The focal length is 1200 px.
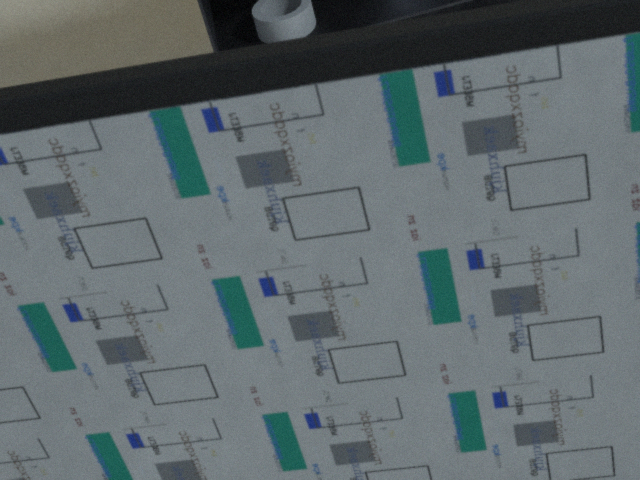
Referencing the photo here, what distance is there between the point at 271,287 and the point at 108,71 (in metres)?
0.076

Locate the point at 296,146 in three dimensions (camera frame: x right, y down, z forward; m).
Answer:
(-0.006, -0.023, 0.301)

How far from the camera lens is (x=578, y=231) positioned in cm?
31.6

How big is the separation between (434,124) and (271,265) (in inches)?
2.50

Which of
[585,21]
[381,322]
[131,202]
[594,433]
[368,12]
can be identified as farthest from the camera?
[368,12]

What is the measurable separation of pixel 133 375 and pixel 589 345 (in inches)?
5.27

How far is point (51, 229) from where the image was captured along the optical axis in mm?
322

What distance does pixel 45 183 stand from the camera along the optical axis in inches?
12.29

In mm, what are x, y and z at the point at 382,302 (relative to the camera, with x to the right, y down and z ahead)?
(17, 17, 336)

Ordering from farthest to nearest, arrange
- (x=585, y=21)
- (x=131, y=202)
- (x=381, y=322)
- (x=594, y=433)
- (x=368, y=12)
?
1. (x=368, y=12)
2. (x=594, y=433)
3. (x=381, y=322)
4. (x=131, y=202)
5. (x=585, y=21)

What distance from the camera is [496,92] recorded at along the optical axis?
0.288m

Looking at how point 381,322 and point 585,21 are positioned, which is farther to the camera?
point 381,322

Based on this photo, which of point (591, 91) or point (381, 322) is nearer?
point (591, 91)

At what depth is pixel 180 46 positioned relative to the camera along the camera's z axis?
8.945 feet

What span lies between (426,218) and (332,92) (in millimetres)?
46

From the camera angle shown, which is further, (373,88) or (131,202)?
(131,202)

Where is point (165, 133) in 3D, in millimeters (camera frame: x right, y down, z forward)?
(-39, -27, 300)

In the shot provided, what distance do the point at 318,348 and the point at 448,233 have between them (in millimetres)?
57

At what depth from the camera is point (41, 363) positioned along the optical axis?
357 mm

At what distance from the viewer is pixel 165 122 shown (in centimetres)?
29.8

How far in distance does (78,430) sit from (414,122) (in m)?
0.156

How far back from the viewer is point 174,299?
0.338 m

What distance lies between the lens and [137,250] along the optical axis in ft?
1.070
